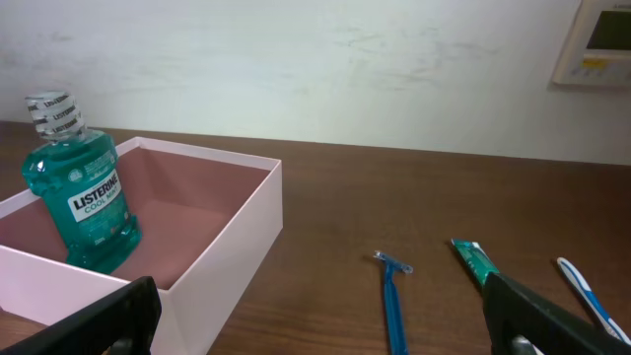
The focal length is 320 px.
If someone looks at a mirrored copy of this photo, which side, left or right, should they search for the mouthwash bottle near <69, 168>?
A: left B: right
B

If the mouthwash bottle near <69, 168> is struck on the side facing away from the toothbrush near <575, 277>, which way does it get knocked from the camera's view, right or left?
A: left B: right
B

